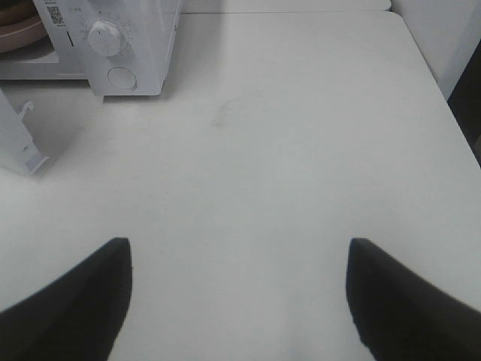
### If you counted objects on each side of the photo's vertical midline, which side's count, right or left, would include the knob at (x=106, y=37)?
Left.

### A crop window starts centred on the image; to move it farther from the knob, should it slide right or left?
Right.

